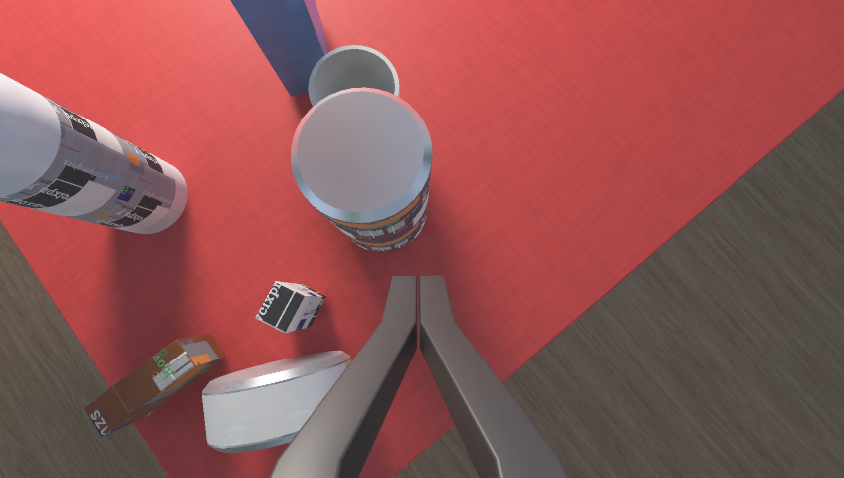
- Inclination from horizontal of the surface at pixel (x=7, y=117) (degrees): 66
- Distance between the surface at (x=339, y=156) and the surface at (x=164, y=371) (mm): 180
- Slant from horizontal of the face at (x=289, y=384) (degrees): 25
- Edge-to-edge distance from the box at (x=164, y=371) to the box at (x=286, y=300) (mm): 51
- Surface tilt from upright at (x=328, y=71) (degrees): 4
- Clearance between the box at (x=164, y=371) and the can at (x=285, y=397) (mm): 16
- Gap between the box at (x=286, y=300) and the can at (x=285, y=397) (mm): 19
